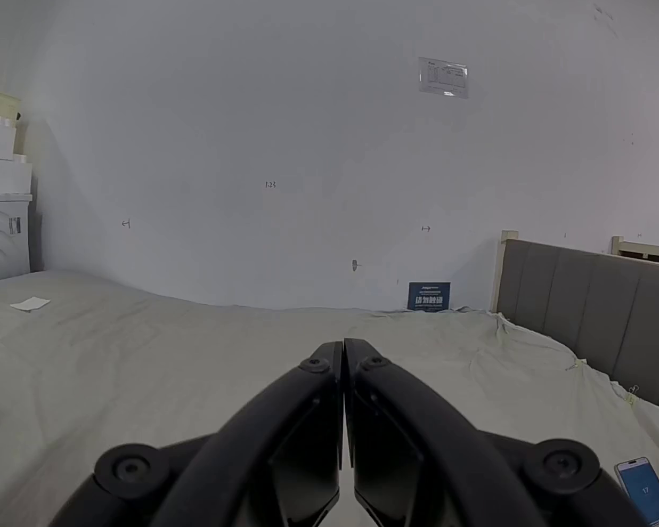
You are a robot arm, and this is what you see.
The spot at pixel (273, 341) has a depth from the camera of 83.3 centimeters.
The image puts the spot at pixel (99, 214) at a depth of 110.5 centimeters.
The image puts the spot at pixel (265, 228) at a depth of 111.7 centimeters.
